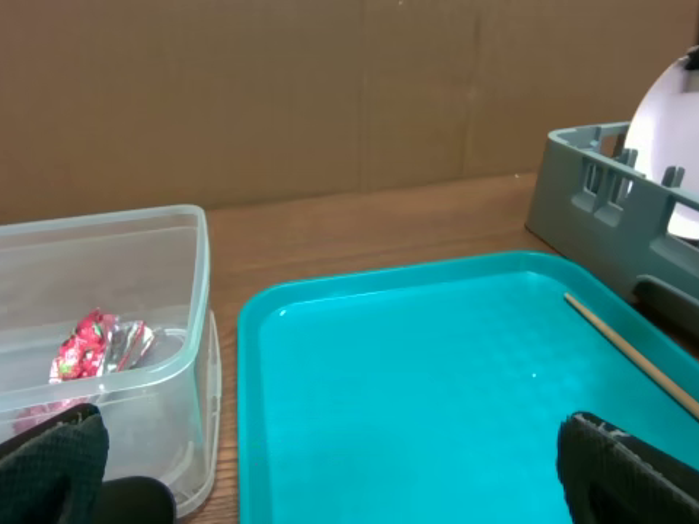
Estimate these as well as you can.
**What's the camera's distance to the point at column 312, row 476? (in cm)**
26.6 cm

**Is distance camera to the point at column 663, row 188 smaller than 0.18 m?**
no

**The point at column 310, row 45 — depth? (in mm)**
531 mm

